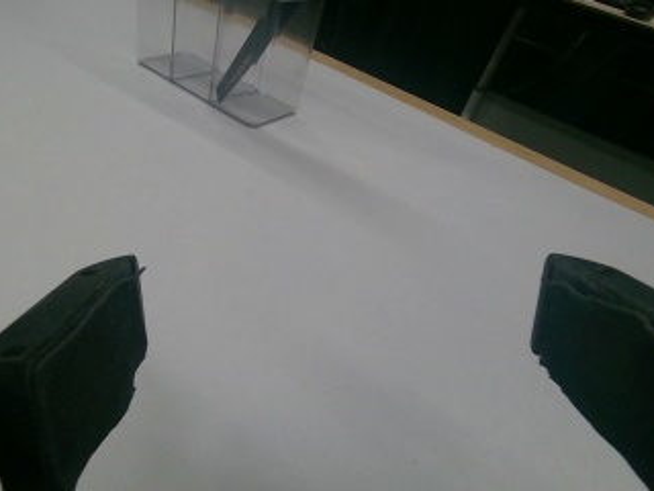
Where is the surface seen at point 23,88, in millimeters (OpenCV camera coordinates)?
(-197, -102, 274)

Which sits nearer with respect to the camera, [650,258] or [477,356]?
[477,356]

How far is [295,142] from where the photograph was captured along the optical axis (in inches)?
12.79

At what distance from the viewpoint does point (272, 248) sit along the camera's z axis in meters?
0.228

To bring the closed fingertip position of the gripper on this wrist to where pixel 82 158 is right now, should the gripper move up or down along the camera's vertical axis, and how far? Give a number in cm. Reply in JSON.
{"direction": "up", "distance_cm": 5.5}

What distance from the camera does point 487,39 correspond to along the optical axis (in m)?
1.545

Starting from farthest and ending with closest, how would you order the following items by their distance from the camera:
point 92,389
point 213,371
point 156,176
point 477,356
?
point 156,176, point 477,356, point 213,371, point 92,389

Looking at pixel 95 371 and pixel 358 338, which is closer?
pixel 95 371

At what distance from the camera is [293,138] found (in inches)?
12.91

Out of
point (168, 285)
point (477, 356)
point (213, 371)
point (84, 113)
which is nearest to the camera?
point (213, 371)

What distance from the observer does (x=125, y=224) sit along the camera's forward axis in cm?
20.9

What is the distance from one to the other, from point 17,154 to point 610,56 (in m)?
1.751

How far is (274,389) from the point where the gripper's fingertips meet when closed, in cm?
7.5

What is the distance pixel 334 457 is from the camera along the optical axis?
154 mm

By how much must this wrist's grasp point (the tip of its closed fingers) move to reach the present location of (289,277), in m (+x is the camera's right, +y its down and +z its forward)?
(-0.020, 0.009, 0.103)

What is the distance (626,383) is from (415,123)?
373mm

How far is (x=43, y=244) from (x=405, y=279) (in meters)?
0.175

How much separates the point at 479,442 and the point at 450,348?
0.045m

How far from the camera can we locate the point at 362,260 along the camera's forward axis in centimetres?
24.2

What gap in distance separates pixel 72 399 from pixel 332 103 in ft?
1.228

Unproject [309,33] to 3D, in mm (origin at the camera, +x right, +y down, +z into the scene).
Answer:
(-13, -152, 318)

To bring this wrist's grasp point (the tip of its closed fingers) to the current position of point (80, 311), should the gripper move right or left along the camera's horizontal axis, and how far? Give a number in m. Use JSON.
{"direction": "left", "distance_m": 0.039}

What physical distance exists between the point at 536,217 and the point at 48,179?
1.052ft

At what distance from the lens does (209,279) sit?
199 millimetres

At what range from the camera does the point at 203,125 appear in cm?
30.4

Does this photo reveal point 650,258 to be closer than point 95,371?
No

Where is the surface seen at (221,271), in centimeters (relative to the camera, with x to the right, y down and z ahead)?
(-4.9, 1.2, 20.5)
